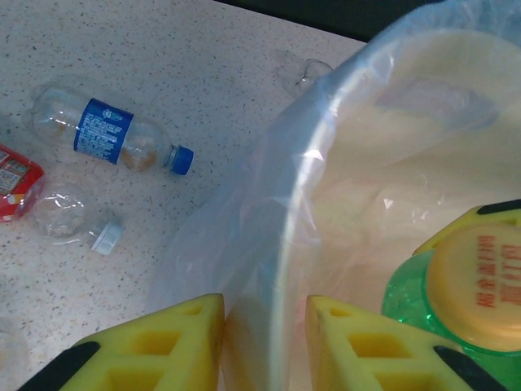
What's the grasp width for the blue-labelled bottle at 66,117, in centimetres? -> 5.3 centimetres
Can you tell how far the blue-labelled bottle at 66,117 is from the camera, in centimetres? -> 29.0 centimetres
